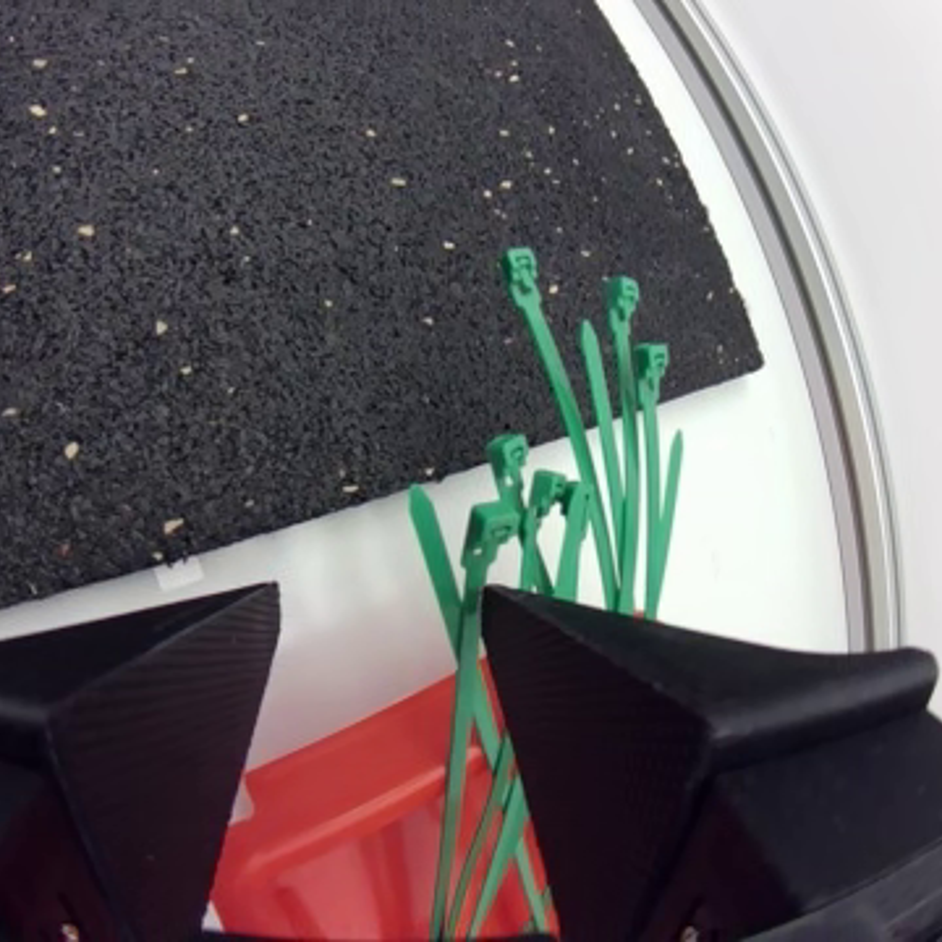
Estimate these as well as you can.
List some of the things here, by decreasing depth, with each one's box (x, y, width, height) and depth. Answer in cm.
- green zip tie: [466, 777, 63, 162], 14.3 cm
- green zip tie: [604, 277, 37, 335], 13.9 cm
- green zip tie: [555, 481, 49, 121], 13.5 cm
- green zip tie: [633, 343, 34, 275], 13.2 cm
- red plastic tray: [212, 678, 317, 261], 11.7 cm

